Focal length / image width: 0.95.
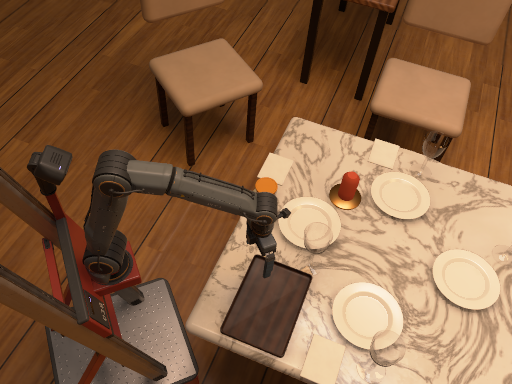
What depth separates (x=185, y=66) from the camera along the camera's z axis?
9.542 feet

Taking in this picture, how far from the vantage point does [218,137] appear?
10.867ft

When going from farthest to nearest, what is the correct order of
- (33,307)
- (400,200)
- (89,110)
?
1. (89,110)
2. (400,200)
3. (33,307)

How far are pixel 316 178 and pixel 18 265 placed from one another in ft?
5.554

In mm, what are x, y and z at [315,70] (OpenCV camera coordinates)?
(466, -952, 3814)

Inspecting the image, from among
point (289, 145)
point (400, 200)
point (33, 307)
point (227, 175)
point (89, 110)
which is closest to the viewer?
point (33, 307)

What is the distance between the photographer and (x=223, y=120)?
3.415 metres

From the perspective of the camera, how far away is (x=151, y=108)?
3.444 metres

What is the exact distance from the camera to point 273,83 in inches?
145.21

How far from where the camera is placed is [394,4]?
2987 mm

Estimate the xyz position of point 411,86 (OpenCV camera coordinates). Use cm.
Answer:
(93.4, -63.4, 292.4)

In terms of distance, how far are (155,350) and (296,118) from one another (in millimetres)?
1279

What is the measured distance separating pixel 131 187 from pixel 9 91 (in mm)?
2704

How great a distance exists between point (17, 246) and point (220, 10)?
262.8cm

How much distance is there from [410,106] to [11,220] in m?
2.398

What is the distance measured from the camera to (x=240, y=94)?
2.836m

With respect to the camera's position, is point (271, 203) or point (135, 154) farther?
point (135, 154)

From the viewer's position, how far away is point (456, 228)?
2048mm

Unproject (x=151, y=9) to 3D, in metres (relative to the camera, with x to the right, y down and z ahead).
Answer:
(-0.569, -0.995, 2.652)

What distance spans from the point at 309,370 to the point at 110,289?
2.391 feet

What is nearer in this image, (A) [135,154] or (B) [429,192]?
(B) [429,192]

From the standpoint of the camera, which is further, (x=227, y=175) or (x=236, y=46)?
(x=236, y=46)

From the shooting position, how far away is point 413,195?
213.6 cm
